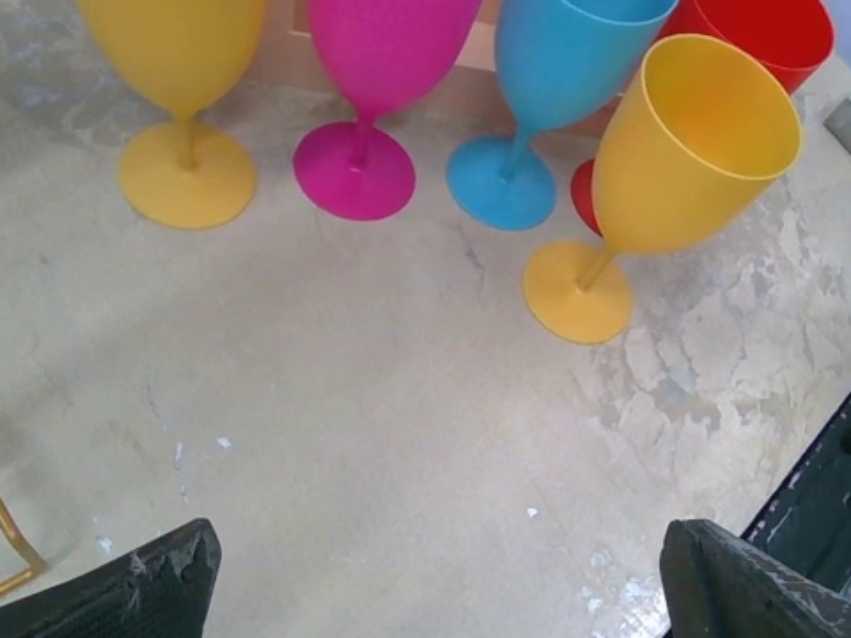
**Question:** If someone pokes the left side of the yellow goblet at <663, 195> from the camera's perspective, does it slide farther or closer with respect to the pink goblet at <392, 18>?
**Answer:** farther

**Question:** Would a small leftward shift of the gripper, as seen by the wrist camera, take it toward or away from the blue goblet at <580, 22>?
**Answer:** away from

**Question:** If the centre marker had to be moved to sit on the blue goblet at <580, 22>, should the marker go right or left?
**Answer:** right

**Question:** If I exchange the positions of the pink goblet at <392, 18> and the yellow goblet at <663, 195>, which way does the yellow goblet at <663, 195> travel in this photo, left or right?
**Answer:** left

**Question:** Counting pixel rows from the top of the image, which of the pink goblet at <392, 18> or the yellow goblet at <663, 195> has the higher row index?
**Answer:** the yellow goblet

